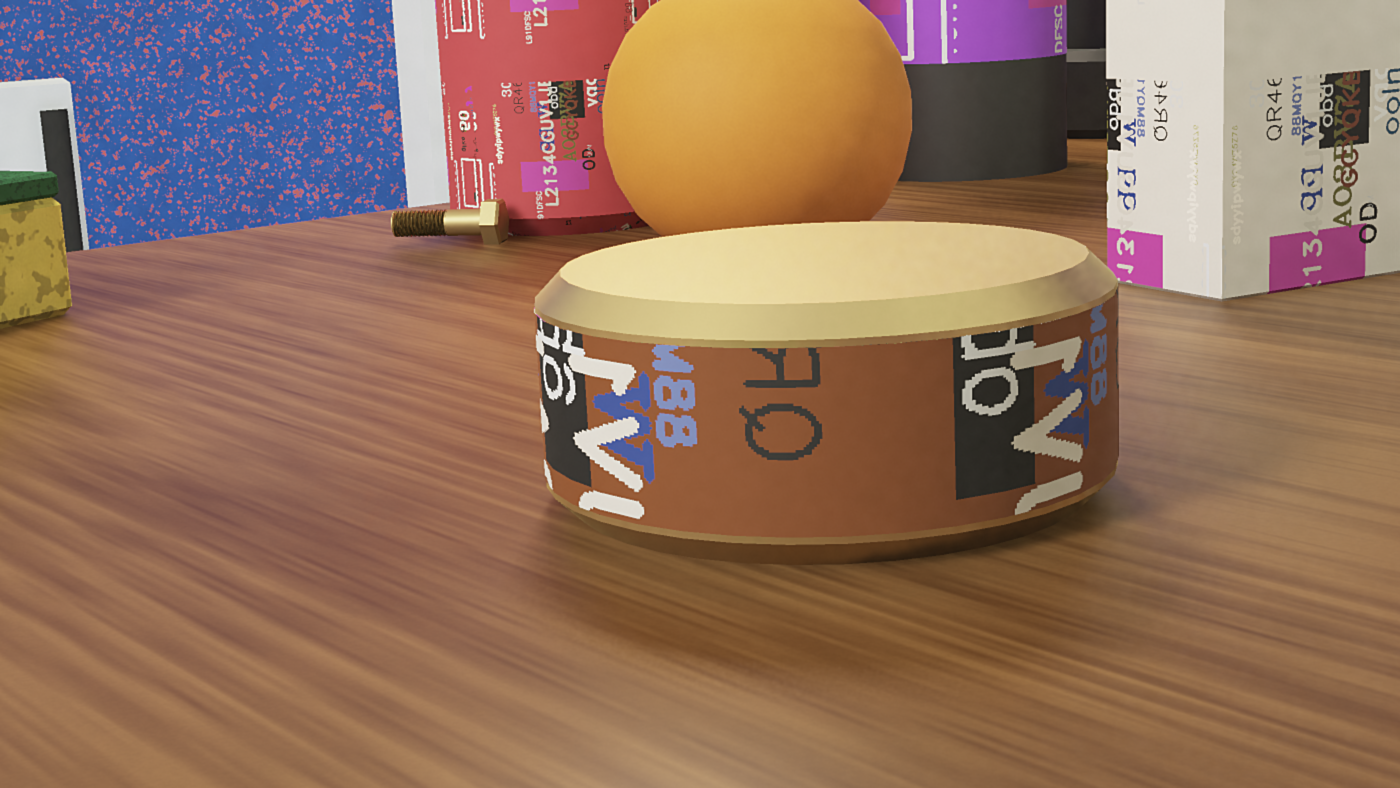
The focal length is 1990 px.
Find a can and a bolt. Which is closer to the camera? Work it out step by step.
Can: at (829, 389), depth ≈ 25.3 cm
Bolt: at (456, 222), depth ≈ 58.0 cm
Depths: 25.3 < 58.0
Closer to the camera: can
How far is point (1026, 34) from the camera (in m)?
0.673
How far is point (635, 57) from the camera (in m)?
0.497
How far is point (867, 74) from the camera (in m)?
0.489
